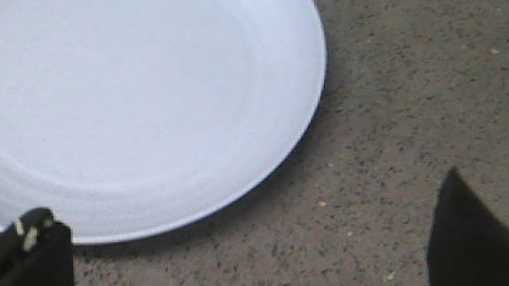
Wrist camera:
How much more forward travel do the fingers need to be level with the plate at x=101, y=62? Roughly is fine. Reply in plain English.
The axial distance from the jaws to the plate is 22 cm.
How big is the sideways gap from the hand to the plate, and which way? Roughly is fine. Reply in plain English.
In the left-right direction, the plate is displaced from the claw by 8 cm left.
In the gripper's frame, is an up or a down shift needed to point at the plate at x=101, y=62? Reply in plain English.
In the gripper's own frame, the vertical direction toward the plate at x=101, y=62 is down.
